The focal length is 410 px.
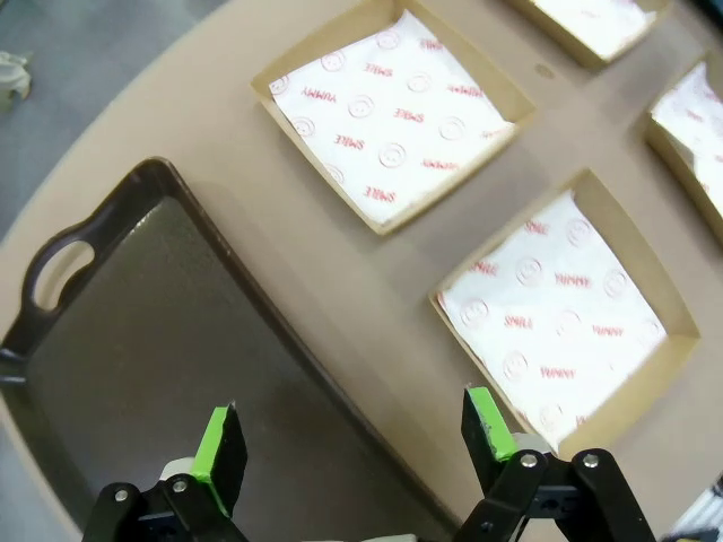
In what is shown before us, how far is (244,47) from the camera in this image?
0.29m

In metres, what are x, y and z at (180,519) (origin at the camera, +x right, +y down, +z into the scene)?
(-0.041, 0.057, 0.079)

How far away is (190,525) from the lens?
0.08 m

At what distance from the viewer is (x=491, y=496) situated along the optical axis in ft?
0.27

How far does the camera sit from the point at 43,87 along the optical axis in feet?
3.53

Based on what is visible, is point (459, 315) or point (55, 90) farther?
point (55, 90)

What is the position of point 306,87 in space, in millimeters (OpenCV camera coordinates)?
(-34, -137, 271)

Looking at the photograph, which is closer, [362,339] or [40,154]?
[362,339]

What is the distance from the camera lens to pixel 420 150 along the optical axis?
0.851 feet

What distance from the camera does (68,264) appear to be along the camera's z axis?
0.28 m

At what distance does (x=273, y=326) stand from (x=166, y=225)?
0.11m

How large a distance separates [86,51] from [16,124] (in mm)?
394

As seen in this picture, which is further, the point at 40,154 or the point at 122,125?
the point at 40,154

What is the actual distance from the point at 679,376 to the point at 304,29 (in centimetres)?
39.4

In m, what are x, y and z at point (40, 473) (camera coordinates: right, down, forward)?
(-0.303, 0.188, 0.278)

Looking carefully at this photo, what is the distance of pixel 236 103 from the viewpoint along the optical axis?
284mm

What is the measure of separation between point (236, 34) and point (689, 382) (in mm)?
455

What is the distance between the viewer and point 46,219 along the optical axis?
11.73 inches

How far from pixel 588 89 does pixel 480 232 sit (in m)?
0.15

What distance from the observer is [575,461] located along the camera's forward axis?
8.9 cm

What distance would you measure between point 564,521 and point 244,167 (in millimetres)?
275
